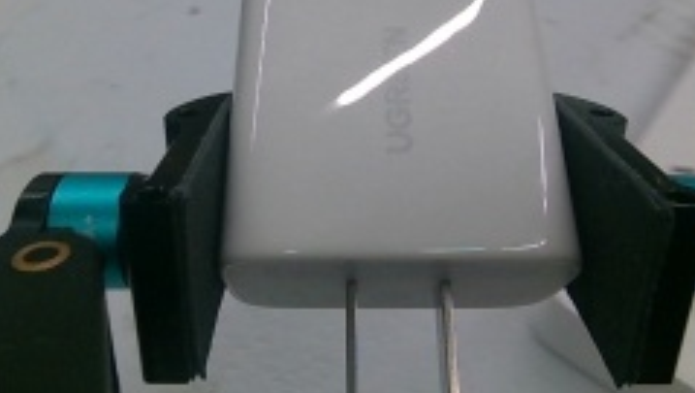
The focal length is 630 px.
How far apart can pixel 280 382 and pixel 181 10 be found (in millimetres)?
196

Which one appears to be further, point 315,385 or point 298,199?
point 315,385

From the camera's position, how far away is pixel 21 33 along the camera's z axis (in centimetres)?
30.9

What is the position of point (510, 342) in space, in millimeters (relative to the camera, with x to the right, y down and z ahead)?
(53, 47, 213)

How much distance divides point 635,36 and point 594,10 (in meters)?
0.024

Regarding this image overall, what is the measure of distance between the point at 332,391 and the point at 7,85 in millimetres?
210

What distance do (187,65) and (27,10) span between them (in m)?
0.104

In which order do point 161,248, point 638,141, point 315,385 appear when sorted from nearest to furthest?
point 161,248, point 315,385, point 638,141

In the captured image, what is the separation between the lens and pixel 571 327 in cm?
19.2

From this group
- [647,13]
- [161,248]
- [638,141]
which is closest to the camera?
[161,248]

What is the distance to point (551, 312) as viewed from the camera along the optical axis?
19.5cm

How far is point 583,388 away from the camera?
0.669 ft

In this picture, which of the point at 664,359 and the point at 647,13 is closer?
the point at 664,359

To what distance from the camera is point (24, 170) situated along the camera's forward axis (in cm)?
26.1

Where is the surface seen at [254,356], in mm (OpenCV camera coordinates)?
(-31, 53, 214)

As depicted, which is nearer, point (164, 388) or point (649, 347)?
point (649, 347)

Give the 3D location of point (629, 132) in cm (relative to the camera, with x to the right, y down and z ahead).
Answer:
(11.4, -2.6, 25.7)

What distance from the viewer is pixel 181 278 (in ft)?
0.254

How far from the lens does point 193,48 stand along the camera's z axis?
11.70 inches

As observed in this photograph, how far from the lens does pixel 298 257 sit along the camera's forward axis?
86 millimetres

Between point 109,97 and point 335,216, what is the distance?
0.744ft

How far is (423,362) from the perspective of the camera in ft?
0.692

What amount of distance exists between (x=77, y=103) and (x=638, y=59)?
0.830ft
